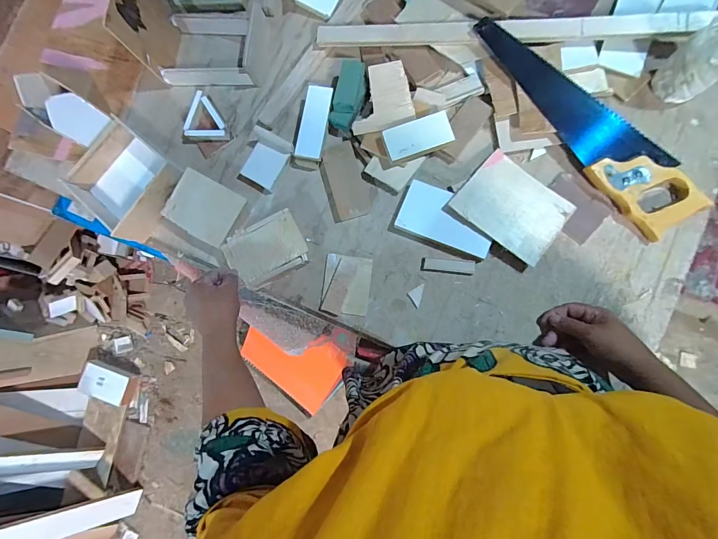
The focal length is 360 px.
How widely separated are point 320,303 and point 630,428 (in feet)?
1.352

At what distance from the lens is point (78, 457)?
1250 mm

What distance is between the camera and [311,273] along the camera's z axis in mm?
572

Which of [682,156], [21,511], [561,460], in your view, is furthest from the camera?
[21,511]

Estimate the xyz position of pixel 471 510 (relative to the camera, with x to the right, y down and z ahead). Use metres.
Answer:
(0.056, 0.120, 0.179)

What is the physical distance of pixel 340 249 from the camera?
22.55 inches

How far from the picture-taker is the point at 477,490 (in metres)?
0.188

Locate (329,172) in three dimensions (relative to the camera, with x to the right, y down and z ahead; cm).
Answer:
(-4.8, -15.5, 57.4)

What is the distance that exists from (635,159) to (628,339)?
25.4 cm

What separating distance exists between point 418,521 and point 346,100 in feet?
1.780

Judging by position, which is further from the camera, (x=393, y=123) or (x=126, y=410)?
(x=126, y=410)

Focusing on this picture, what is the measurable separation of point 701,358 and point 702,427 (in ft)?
3.867

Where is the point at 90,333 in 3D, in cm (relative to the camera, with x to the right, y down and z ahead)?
(-99.0, 23.5, 132.2)

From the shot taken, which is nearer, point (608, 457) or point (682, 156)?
point (608, 457)

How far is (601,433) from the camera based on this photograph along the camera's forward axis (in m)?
0.234

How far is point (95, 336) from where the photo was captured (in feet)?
4.394

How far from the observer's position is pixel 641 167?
0.495 m

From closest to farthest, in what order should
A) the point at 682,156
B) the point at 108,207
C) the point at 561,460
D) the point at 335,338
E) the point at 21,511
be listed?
the point at 561,460
the point at 682,156
the point at 108,207
the point at 335,338
the point at 21,511

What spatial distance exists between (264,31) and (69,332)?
49.18 inches

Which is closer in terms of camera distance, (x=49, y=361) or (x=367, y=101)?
(x=367, y=101)

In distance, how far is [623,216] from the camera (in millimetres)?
518

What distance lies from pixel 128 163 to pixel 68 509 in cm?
114.9

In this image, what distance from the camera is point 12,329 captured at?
1.119 m
